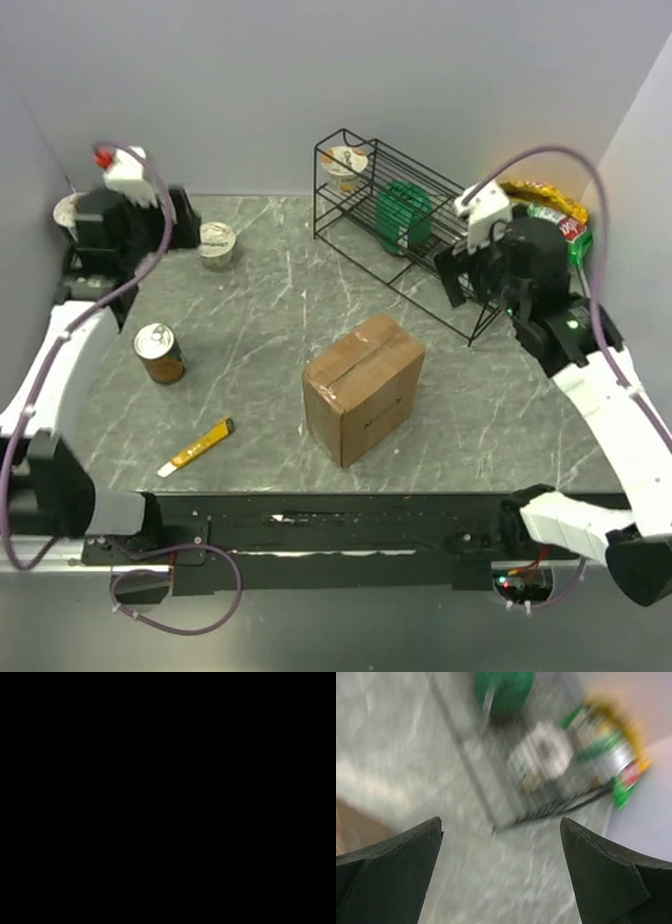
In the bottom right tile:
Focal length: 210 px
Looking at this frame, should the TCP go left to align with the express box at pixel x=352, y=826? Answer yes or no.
Yes
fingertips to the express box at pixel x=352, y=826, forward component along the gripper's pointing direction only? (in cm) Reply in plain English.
Along the tool axis, the express box at pixel x=352, y=826 sits beyond the tool tip by 10.7 cm.
